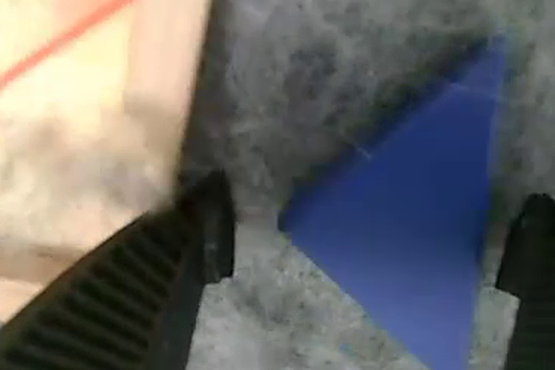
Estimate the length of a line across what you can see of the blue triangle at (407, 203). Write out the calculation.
Actual span: about 3.3 cm
Opposite edges: (298, 188), (486, 215)
Apparent span = sqrt((486 - 298)^2 + (215 - 188)^2) = 190 px
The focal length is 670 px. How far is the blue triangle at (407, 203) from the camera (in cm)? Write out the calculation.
Distance from the camera = focal length * actual span / apparent span = 670 * 3.3 / 190 = 11.6 cm
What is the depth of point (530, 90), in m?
0.114
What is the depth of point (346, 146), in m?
0.118
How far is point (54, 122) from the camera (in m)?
0.110
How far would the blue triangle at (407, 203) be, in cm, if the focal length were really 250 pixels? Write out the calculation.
Distance from the camera = focal length * actual span / apparent span = 250 * 3.3 / 190 = 4.3 cm
